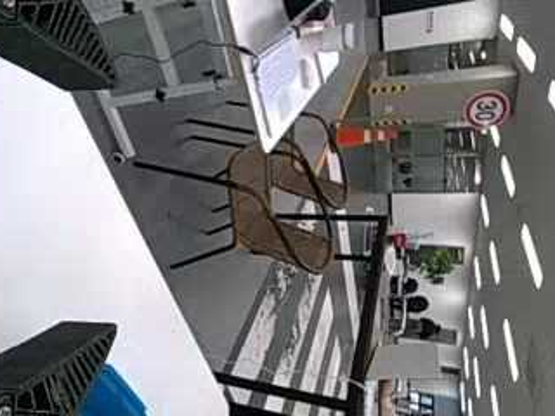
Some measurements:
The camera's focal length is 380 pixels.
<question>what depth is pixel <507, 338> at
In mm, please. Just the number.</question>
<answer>7364</answer>
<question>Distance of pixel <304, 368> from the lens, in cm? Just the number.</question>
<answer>391.8</answer>
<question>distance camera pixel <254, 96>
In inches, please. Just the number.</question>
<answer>41.2</answer>
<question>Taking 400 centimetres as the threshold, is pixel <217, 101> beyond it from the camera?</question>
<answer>No.</answer>
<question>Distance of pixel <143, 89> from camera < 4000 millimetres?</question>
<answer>Yes.</answer>
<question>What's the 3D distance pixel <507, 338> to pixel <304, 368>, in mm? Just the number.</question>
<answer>5444</answer>
